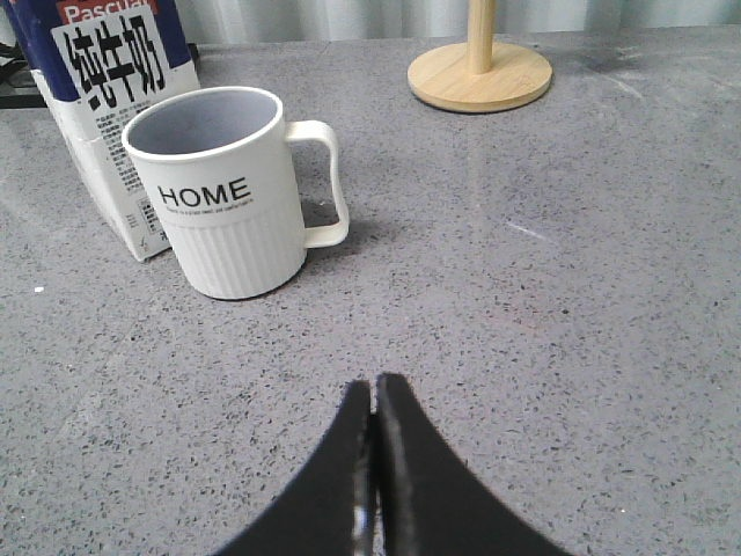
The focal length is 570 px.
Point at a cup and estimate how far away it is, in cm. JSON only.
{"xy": [210, 153], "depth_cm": 26.9}
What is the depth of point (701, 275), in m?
0.311
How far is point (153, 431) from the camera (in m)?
0.267
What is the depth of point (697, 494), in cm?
22.1
